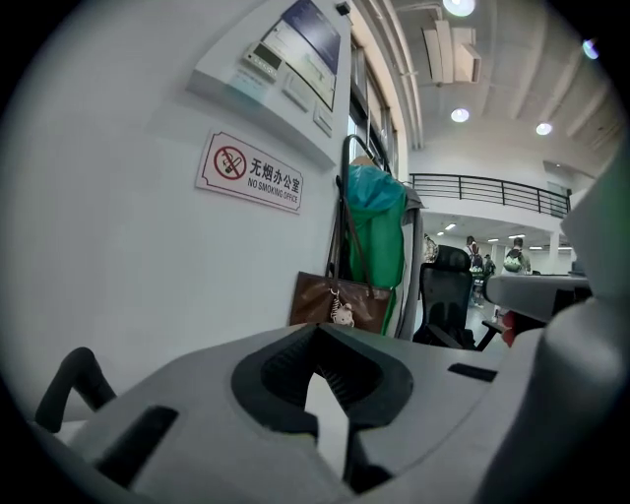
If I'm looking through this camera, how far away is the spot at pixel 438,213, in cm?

Approximately 386.5 centimeters.

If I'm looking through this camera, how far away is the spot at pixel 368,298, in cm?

Approximately 46.4 centimeters.

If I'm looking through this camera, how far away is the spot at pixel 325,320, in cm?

Approximately 39.1 centimeters.

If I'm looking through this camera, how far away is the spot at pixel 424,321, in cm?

Approximately 80.5 centimeters.

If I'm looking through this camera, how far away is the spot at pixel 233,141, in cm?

Approximately 22.0 centimeters.

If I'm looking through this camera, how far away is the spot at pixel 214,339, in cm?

Approximately 23.6 centimeters.

